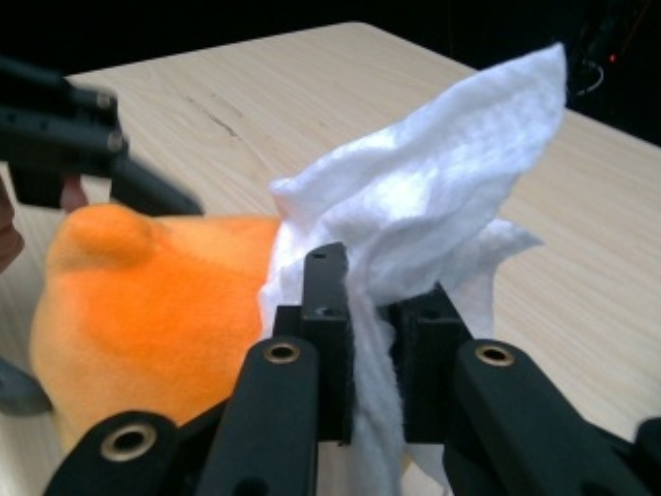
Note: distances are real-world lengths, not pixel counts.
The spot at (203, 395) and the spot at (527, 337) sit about 21.6 cm from each other.
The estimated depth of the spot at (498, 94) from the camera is 8.4 cm.
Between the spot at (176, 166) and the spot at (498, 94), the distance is 31.5 cm.
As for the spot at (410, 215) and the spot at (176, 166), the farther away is the spot at (176, 166).
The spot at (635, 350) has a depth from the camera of 26.2 cm.
